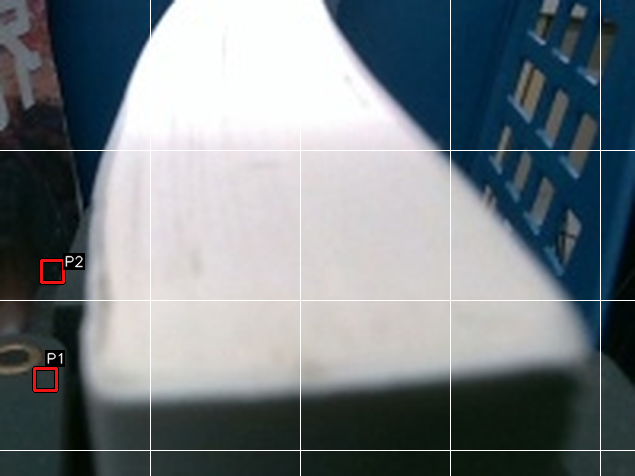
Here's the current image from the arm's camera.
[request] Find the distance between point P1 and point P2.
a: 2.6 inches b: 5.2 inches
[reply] b
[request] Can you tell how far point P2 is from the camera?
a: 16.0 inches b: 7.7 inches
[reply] b
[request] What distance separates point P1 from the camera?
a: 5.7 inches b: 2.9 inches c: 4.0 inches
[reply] b
